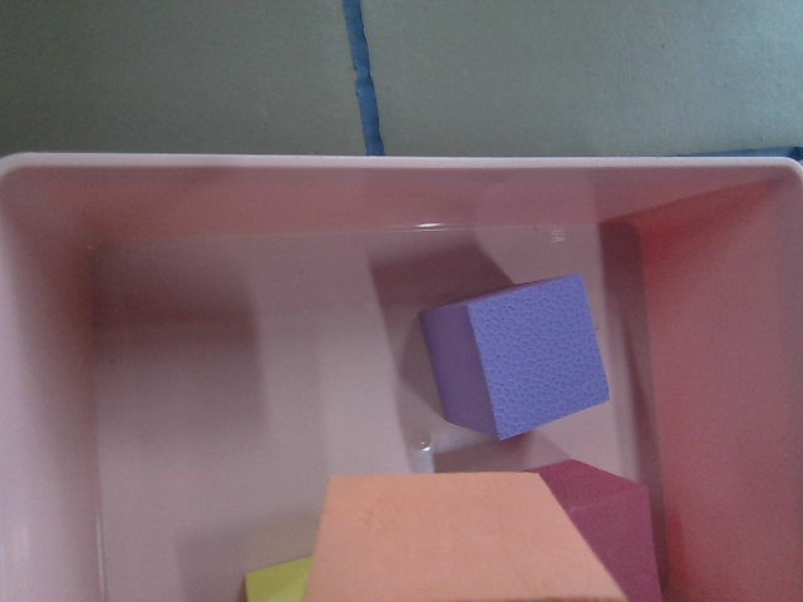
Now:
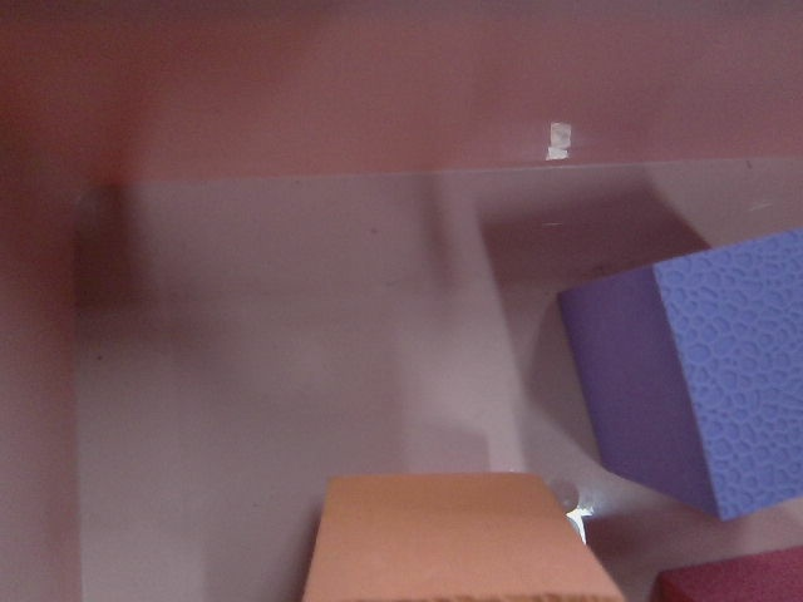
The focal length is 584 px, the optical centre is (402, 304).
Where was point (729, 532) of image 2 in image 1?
[520, 456]
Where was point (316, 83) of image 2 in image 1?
[279, 200]
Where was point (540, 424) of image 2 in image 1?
[407, 395]
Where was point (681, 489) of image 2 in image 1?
[483, 427]
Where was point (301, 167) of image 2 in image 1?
[253, 230]
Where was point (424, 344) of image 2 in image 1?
[334, 346]
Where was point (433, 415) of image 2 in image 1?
[340, 392]
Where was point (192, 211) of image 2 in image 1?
[175, 258]
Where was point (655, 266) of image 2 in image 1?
[468, 305]
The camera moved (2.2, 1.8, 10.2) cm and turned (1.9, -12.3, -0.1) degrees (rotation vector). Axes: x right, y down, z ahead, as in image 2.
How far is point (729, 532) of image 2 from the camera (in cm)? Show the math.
Match in image 1: (520, 456)
Lens distortion: small
Without the rotation = (520, 456) rotated by (-1.9, 12.3, 0.1) degrees = (660, 489)
Disparity in x = 660 - 729 = -69 px
Pixels from centre = 660 - 402 = 258 px
Depth = (focal length * move right - pixels from centre * move ahead) / disparity = (584 * 2.2 - 258 * 10.2) / (-69) = (1284.8 - 2631.6) / (-69) = -1346.8 / (-69) = 19.5 cm
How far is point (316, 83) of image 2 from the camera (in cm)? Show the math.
Match in image 1: (279, 200)
Lens distortion: small
Without the rotation = (279, 200) rotated by (-1.9, 12.3, 0.1) degrees = (407, 222)
Disparity in y = 222 - 83 = 139 px
Pixels from centre = 222 - 304 = -82 px
Depth = (focal length * move down - pixels from centre * move ahead) / disparity = (584 * 1.8 - (-82) * 10.2) / 139 = (1051.2 - (-836.4)) / 139 = 1887.6 / 139 = 13.6 cm
